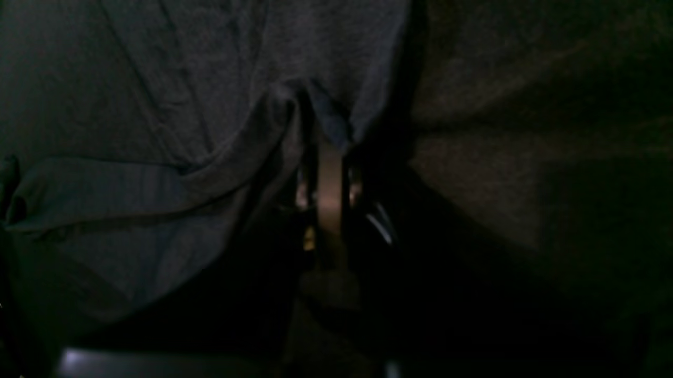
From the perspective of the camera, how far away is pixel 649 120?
7.1 centimetres

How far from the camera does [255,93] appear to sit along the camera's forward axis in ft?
0.412

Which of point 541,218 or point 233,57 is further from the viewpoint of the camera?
point 233,57

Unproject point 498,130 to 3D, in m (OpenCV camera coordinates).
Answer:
(0.049, -0.018, 0.087)

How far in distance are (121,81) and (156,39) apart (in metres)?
0.048

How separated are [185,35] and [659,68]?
18.5 centimetres

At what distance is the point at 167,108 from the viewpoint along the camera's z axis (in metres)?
0.169

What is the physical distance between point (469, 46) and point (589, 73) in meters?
0.032

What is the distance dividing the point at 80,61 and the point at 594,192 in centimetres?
30.0

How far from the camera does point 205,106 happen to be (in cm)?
15.3

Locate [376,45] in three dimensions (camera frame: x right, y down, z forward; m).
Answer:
(0.014, -0.050, 0.099)

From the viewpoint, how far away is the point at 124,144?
19.7 centimetres

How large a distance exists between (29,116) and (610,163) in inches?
16.06

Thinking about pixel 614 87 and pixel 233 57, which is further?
pixel 233 57

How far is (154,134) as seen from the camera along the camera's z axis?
0.589 ft

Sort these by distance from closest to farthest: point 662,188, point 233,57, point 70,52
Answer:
point 662,188, point 233,57, point 70,52

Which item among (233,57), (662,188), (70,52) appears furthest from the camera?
(70,52)

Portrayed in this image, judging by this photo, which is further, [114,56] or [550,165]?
[114,56]

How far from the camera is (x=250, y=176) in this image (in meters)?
0.136

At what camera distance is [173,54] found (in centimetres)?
15.7

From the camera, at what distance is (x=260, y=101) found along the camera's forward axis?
122 mm

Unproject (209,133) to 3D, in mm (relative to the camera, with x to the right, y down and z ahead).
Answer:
(-69, -30, 156)
